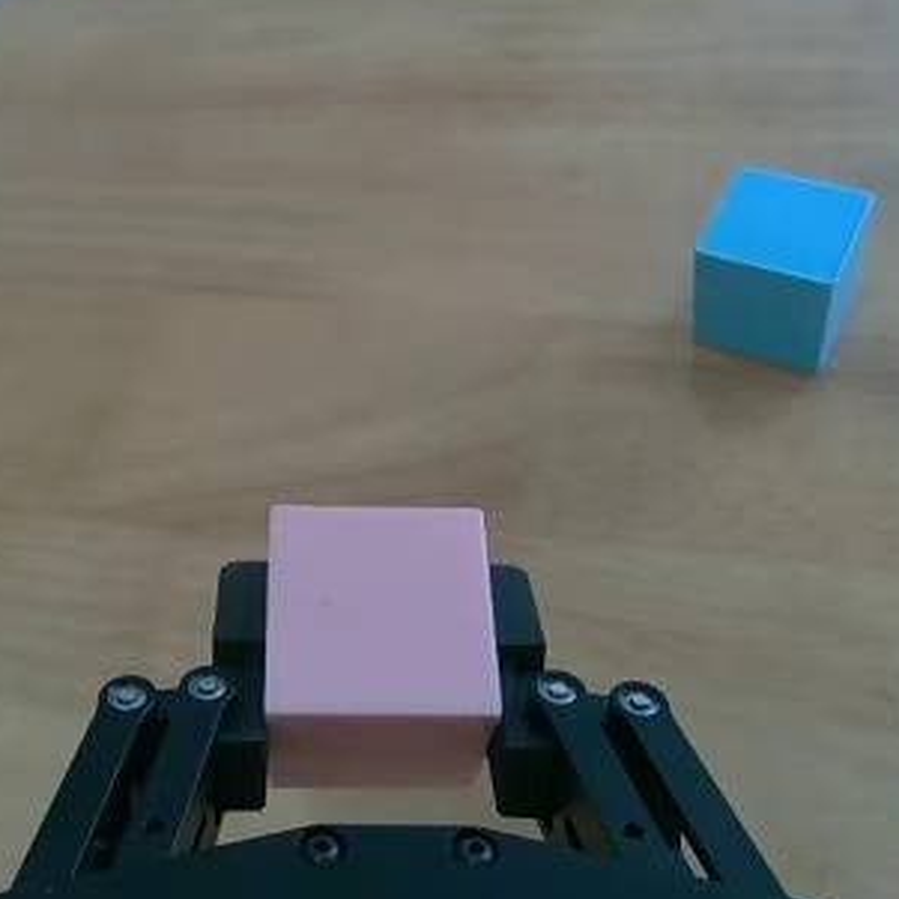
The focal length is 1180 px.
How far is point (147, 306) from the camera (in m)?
0.326
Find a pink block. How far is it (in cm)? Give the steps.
Pixel: (383, 661)
Opposite edges: (383, 509), (383, 784)
Apparent size = 784 − 509 = 275 px
Physical size ≈ 3.6 cm
Depth = focal length × physical size ÷ apparent size = 1180 × 3.6 ÷ 275 = 15.4 cm
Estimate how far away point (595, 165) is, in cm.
32.8
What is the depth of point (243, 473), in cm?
27.8
